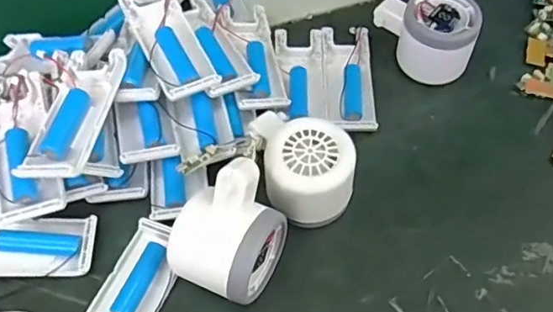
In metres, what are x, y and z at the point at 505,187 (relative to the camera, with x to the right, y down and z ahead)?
(0.166, 0.023, 0.381)

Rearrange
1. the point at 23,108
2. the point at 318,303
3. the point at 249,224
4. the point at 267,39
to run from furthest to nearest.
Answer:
1. the point at 267,39
2. the point at 23,108
3. the point at 318,303
4. the point at 249,224

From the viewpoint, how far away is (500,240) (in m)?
0.36

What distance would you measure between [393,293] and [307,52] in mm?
214

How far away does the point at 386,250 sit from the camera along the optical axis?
1.177 ft

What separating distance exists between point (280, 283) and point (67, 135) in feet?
0.53

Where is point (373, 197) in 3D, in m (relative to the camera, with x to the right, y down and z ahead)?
(0.070, 0.030, 0.383)

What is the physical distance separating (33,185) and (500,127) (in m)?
0.33

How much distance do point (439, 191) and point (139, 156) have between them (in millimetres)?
211

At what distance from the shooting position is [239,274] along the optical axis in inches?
12.08

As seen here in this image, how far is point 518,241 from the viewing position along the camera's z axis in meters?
0.36

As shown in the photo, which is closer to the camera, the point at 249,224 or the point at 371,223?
the point at 249,224

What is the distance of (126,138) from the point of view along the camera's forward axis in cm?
38.9

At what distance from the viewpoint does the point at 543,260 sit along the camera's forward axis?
34.8 cm

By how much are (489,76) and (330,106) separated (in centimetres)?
13.7

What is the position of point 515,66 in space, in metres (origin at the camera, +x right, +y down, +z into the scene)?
(0.200, -0.074, 0.444)

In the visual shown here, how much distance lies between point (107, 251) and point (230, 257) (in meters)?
0.10

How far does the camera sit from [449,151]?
1.319 ft

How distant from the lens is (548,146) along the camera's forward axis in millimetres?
397

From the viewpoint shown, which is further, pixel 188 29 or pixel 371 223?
pixel 188 29

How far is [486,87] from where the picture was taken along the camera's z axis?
1.427 ft

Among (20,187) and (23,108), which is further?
(23,108)

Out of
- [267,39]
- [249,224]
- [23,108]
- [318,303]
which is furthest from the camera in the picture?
[267,39]
